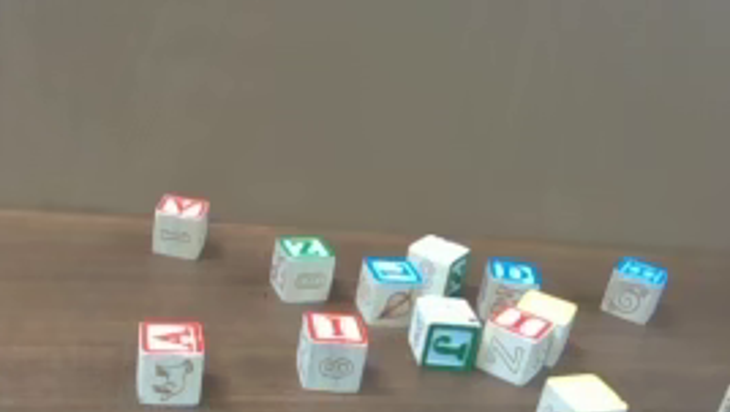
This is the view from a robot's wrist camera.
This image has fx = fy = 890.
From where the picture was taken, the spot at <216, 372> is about 44.8 cm away.
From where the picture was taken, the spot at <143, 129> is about 59.2 cm away.
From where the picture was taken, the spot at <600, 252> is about 69.3 cm away.
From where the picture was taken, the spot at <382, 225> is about 66.1 cm away.
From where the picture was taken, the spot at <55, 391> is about 40.7 cm away.
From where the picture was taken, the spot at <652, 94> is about 66.8 cm away.
